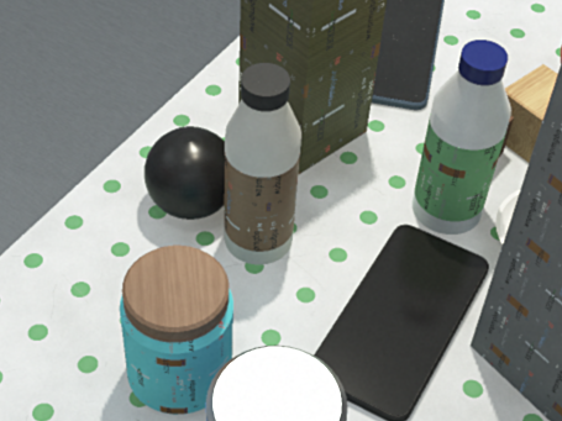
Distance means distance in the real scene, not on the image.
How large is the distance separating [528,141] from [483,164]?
0.106 m

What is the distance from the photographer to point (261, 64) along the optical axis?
2.152 ft

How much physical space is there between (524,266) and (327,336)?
146 mm

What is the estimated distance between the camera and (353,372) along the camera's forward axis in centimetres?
68.6

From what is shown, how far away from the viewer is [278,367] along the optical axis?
1.861ft

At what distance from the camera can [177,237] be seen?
2.499ft

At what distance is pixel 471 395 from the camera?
2.259ft

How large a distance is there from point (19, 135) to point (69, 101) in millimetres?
123

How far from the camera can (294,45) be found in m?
0.720

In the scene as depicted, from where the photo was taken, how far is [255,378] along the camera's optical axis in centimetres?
56.2

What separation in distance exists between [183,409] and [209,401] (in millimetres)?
109

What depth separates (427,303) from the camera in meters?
0.724

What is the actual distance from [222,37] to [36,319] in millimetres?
1516

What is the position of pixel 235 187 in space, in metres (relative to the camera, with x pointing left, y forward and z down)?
(0.030, 0.696, -0.015)

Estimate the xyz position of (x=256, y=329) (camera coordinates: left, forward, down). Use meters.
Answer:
(0.017, 0.714, 0.079)

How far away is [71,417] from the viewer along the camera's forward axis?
2.182 ft

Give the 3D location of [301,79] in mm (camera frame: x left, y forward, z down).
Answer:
(-15, 734, -91)
